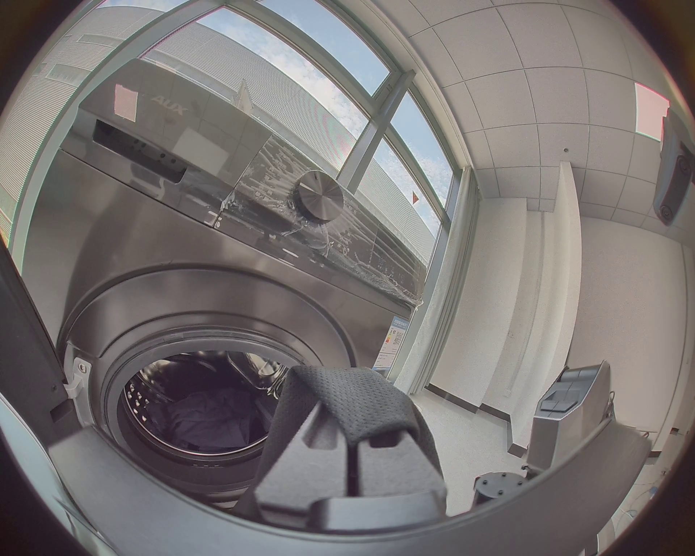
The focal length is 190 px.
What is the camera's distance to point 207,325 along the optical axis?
0.162 m

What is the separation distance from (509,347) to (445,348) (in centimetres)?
77.0

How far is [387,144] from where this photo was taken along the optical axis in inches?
50.46

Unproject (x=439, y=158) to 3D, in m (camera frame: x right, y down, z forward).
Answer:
(1.075, -1.390, 1.818)

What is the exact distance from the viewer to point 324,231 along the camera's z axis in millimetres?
209

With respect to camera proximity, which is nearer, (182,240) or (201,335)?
(182,240)

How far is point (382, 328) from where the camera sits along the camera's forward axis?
318 mm

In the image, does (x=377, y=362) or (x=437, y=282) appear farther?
(x=437, y=282)

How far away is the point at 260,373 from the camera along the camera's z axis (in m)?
0.502

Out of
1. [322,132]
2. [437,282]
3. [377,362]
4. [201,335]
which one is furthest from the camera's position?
[437,282]

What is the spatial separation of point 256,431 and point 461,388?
230.8 centimetres

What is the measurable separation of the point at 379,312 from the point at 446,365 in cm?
225.0

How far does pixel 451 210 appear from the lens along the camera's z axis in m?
2.048

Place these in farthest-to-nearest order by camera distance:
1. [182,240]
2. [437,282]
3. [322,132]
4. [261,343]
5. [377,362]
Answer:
[437,282] → [322,132] → [377,362] → [261,343] → [182,240]

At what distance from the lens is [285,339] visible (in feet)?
0.724

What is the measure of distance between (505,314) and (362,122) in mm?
2399

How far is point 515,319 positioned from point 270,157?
257.4cm

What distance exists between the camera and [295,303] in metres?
0.217

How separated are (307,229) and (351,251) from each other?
0.066 metres

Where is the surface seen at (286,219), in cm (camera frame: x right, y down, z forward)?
(-6.1, -5.8, 18.0)

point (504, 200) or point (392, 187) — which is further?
point (504, 200)

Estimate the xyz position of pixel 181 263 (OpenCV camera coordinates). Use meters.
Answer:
(-0.149, -0.012, 0.134)

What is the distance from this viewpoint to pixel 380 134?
1.081m
